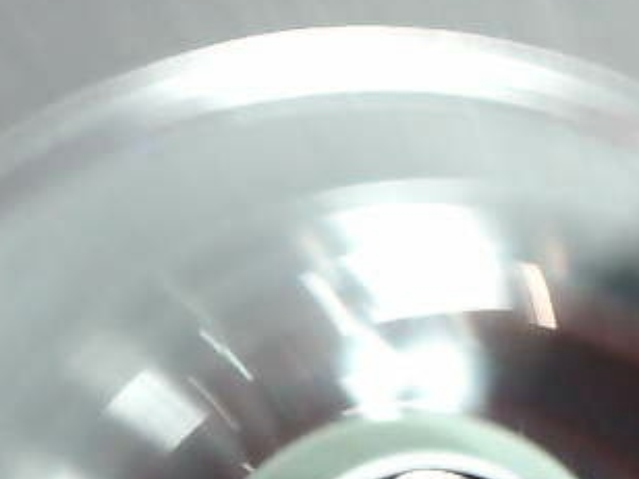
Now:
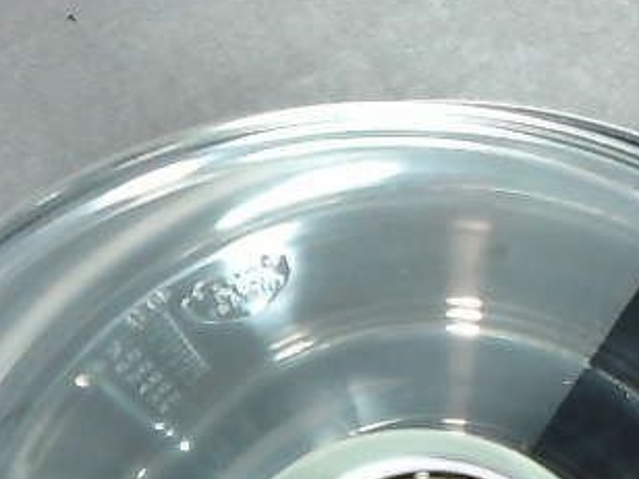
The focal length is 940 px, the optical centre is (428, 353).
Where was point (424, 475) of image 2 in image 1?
moved
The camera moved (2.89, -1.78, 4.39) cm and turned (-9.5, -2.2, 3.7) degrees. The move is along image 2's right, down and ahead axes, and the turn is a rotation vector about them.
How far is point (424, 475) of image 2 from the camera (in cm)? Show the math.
In image 1: it moved, so can't triangulate
Depth ≈ 11.1 cm
